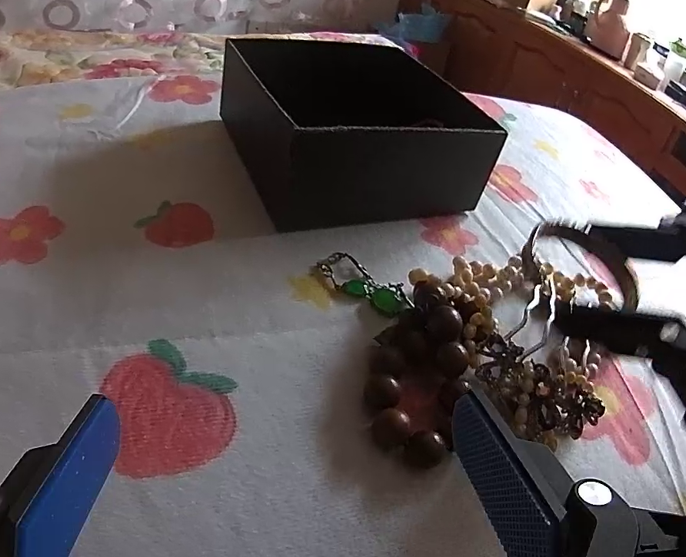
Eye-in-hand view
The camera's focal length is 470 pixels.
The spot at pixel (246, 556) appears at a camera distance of 120 millimetres.
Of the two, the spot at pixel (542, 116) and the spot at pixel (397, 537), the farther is the spot at pixel (542, 116).
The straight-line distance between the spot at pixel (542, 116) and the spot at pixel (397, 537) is 469 millimetres.
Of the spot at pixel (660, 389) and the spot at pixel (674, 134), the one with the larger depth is the spot at pixel (674, 134).
